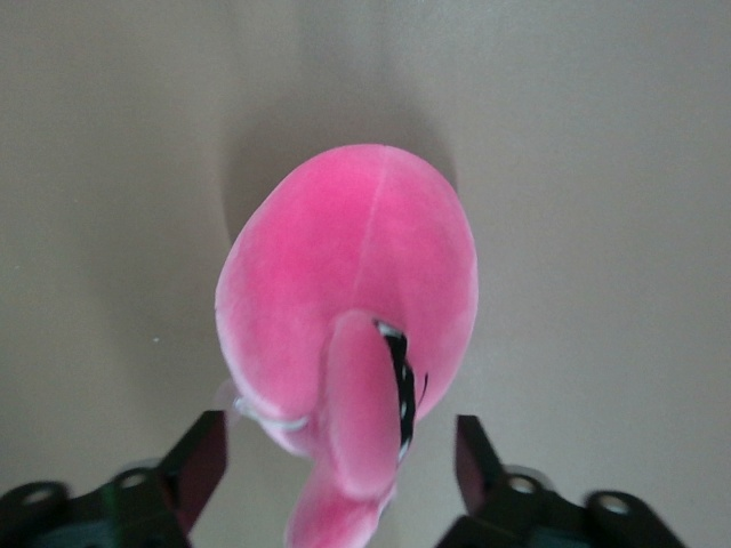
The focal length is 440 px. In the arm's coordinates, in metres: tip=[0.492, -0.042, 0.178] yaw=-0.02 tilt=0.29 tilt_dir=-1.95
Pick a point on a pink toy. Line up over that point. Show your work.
Pink toy: pixel (346, 293)
Where the gripper would land: (341, 446)
Error right in the picture: about -0.001 m
Error up in the picture: about 0.048 m
Picture right, in the arm's axes = (cos(yaw), sin(yaw)) = (cos(-0.02), sin(-0.02)) = (1.000, -0.020)
Picture up, in the arm's axes = (-sin(yaw), cos(yaw)) = (0.020, 1.000)
Move = error right * picture right + error up * picture up = -0.001 * (1.000, -0.020) + 0.048 * (0.020, 1.000) = (0.000, 0.048) m
Target = tip + move = (0.492, -0.042) + (0.000, 0.048) = (0.492, 0.006) m
Distance to move = sqrt(0.000^2 + 0.048^2) = 0.048 m
Lined up before the move (within 0.02 m)? 0.048 >= 0.02, so no
